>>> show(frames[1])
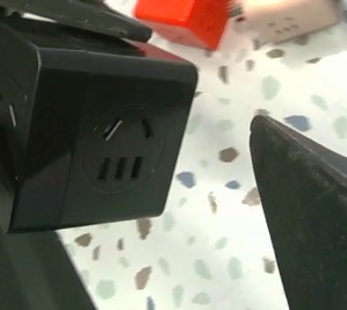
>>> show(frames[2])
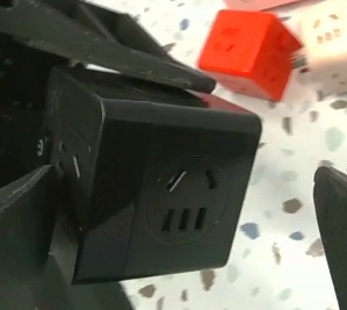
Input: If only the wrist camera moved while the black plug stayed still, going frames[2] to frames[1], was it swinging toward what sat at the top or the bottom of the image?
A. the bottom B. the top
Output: A. the bottom
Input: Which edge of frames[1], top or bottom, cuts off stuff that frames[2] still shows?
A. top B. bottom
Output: A. top
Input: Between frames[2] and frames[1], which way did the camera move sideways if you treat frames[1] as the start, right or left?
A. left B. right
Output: A. left
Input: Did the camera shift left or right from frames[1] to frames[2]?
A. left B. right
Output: A. left
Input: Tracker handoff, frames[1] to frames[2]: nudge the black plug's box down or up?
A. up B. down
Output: B. down
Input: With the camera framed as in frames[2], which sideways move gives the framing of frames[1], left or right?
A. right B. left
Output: A. right
